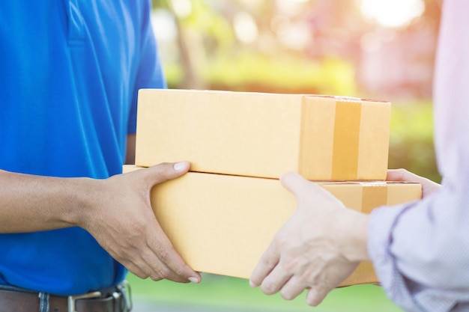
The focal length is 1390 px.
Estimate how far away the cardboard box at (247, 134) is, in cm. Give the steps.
Opposite edges: (136, 129), (388, 142)
Actual size: about 30.6 cm
Apparent size = sqrt((388 - 136)^2 + (142 - 129)^2) = 252 px
Depth = focal length * actual size / apparent size = 1390 * 30.6 / 252 = 168.8 cm
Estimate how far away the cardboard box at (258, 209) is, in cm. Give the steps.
Opposite edges: (155, 186), (418, 198)
Actual size: about 32.0 cm
Apparent size = sqrt((418 - 155)^2 + (198 - 186)^2) = 263 px
Depth = focal length * actual size / apparent size = 1390 * 32.0 / 263 = 169.1 cm
